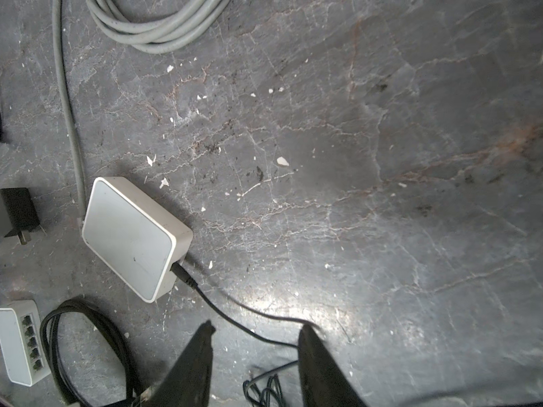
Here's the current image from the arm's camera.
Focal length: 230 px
The white switch is the target; the vertical direction the white box located at [134, 236] needs to travel in the image is down.
Camera depth of the white box located at [134, 236] relative to the white switch: closer.
The white box located at [134, 236] is out of line with the gripper, and to fix that it must be moved in the image to the right.
